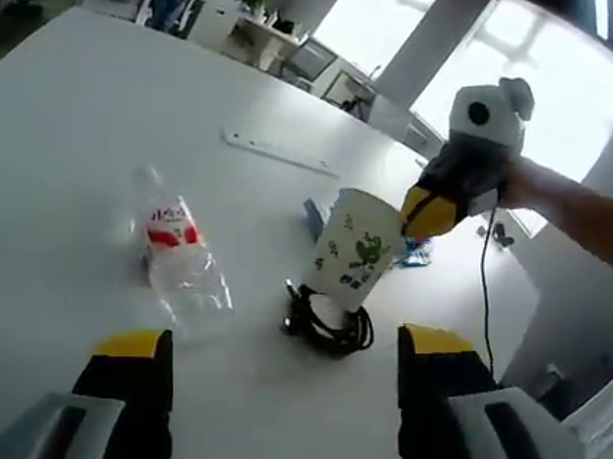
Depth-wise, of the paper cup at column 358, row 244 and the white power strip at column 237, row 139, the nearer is the paper cup.
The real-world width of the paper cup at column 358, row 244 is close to 0.06 m.
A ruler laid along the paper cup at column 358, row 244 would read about 0.08 m.
